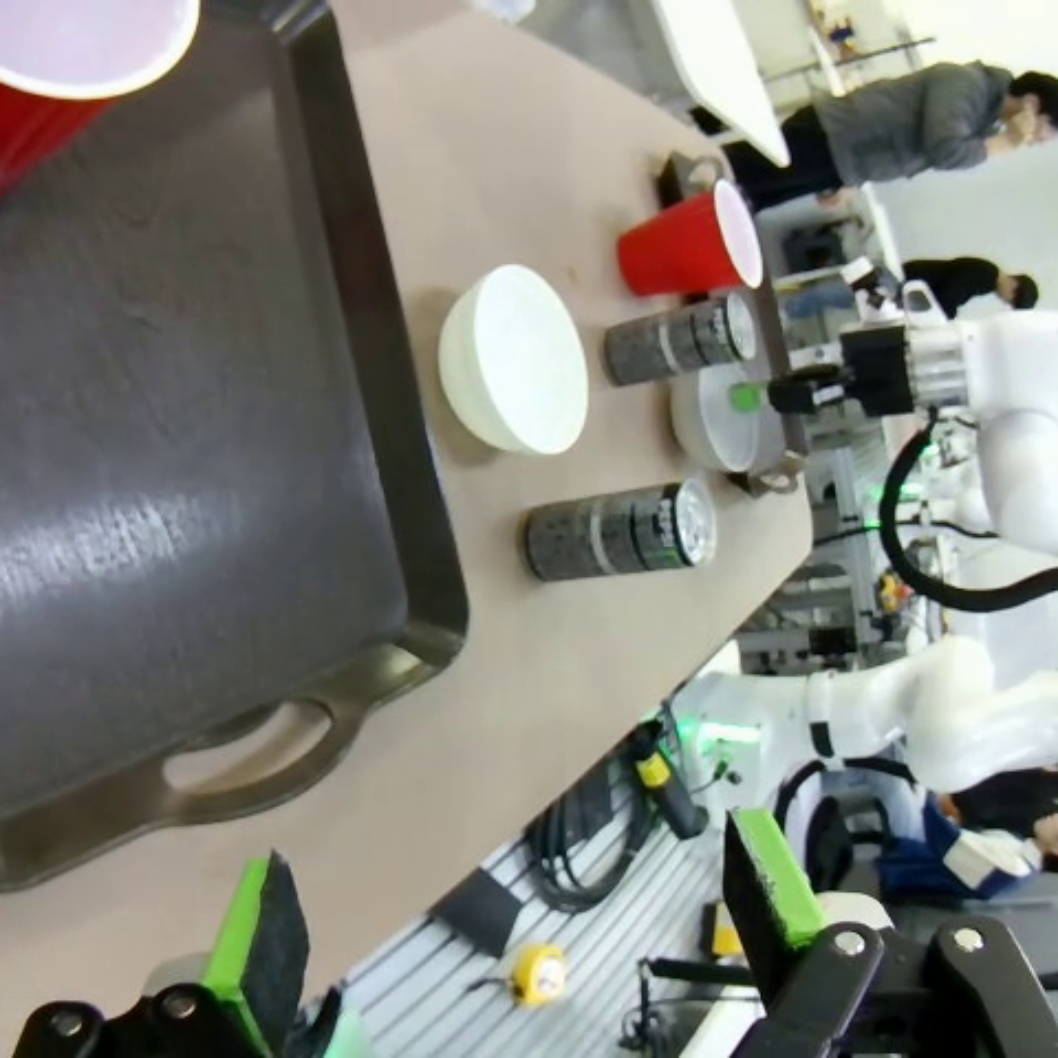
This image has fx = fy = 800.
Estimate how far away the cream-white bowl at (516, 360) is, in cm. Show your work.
True span ≈ 10.4 cm
Edges: (482, 277), (541, 455)
Span in the image = sqrt((541 - 482)^2 + (455 - 277)^2) = 188 px
Distance from the camera = focal length * true span / span in the image = 800 * 10.4 / 188 = 44.3 cm
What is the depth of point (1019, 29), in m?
2.648
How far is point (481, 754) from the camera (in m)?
0.453
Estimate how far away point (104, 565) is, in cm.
28.1
